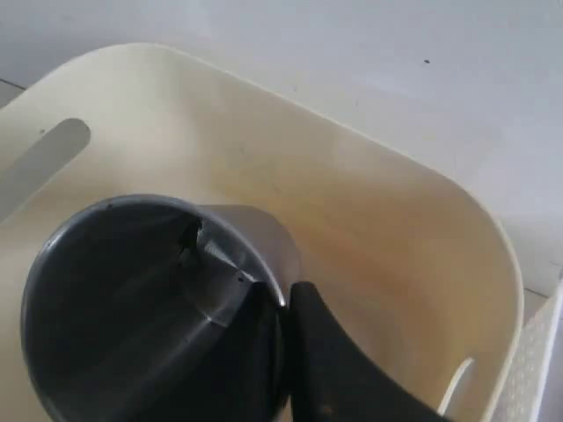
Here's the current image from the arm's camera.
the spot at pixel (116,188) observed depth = 26.3 centimeters
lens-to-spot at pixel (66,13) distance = 28.6 centimeters
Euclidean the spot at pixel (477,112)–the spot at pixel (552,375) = 17.1 centimeters
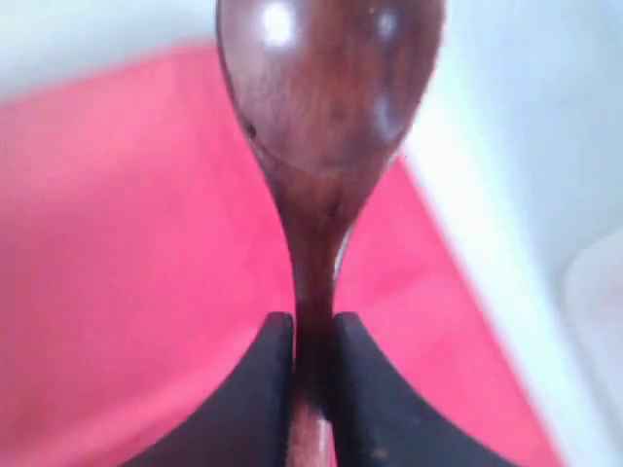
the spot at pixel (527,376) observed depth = 33.1 centimeters
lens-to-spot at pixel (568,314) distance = 34.2 centimeters
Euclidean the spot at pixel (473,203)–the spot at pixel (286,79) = 30.0 centimeters
